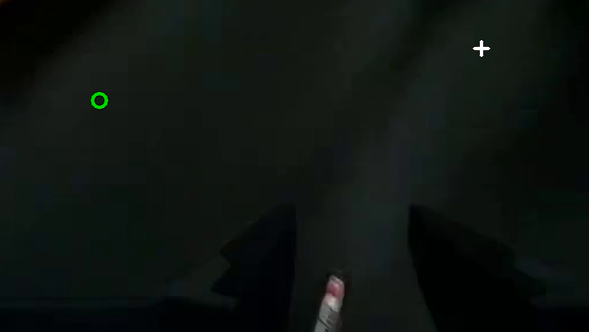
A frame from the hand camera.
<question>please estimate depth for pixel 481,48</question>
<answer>The depth at pixel 481,48 is 274 millimeters.</answer>
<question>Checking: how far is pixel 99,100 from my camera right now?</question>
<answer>The distance between the lens and pixel 99,100 is 209 millimeters.</answer>
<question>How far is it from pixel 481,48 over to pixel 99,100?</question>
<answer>The vector from pixel 481,48 to pixel 99,100 has a length of 261 millimeters.</answer>
